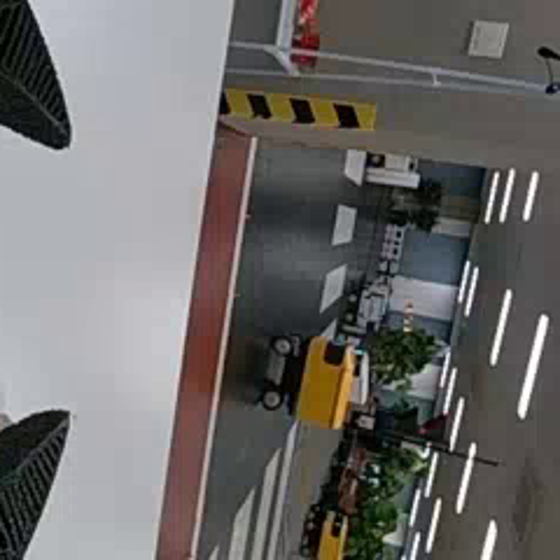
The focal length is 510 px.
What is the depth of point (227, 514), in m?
4.31
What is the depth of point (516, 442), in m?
6.23
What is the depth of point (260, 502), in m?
5.32
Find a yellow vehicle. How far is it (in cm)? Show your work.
Pixel: (311, 386)
Endpoints: (301, 420), (318, 338)
Apparent size = √((318 − 301)² + (420 − 338)²) = 84 px
True size ≈ 73.7 cm
Distance = focal length × true size / apparent size = 510 × 73.7 / 84 = 447.5 cm
